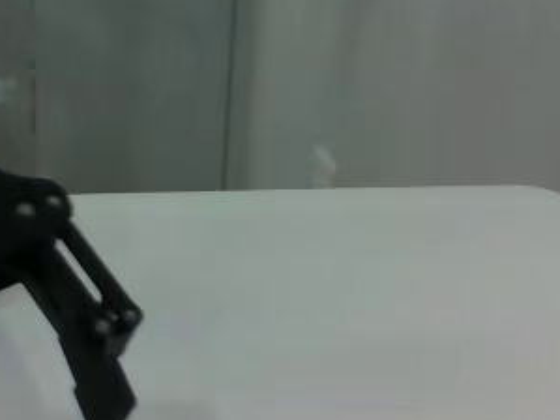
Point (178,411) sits 0.531 metres from the camera.
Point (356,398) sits 0.560 metres from the camera.
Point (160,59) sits 1.921 metres from the camera.
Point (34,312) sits 0.594 metres from the camera.
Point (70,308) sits 0.336 metres from the camera.
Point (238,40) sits 1.910 metres from the camera.
